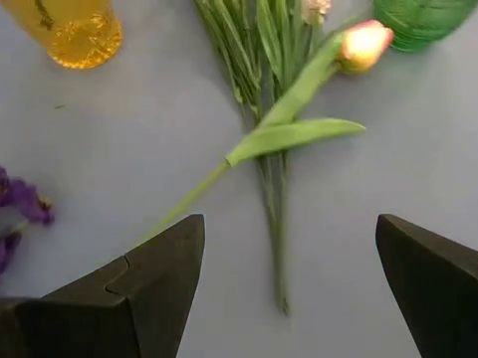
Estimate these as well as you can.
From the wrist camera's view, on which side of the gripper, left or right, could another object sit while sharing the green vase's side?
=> right
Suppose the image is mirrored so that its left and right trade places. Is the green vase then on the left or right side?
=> left
